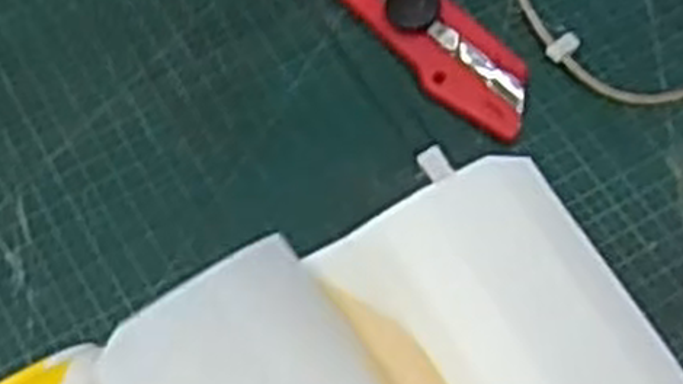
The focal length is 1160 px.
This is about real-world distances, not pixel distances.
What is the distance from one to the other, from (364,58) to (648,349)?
16.2 centimetres

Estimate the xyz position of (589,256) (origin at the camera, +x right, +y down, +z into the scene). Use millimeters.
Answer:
(89, 23, 421)

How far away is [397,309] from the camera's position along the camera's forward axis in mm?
413

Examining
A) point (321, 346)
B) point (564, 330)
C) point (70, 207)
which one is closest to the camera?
point (321, 346)

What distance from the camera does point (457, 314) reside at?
0.411 meters

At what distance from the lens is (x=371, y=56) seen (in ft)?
1.568

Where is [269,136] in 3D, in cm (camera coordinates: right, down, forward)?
(-2.9, -2.2, 46.5)

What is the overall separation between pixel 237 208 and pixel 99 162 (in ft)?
0.189

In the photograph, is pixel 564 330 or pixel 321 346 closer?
pixel 321 346

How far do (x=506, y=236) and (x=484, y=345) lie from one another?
0.042 meters

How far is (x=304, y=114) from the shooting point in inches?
18.51

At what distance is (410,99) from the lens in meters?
0.470

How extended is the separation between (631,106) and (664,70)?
22mm

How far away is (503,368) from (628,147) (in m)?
0.114

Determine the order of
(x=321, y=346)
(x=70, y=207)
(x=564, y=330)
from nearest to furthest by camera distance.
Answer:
(x=321, y=346)
(x=564, y=330)
(x=70, y=207)

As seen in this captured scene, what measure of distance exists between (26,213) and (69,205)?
0.016 metres

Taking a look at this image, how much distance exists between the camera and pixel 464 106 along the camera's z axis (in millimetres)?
464

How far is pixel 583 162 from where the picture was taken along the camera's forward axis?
458 mm

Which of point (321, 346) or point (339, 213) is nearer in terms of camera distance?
point (321, 346)

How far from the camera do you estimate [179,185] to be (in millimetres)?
454

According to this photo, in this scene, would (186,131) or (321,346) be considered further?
(186,131)

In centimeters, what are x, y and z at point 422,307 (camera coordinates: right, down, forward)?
(2.8, 4.1, 41.2)

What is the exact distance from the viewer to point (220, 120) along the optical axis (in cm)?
46.6
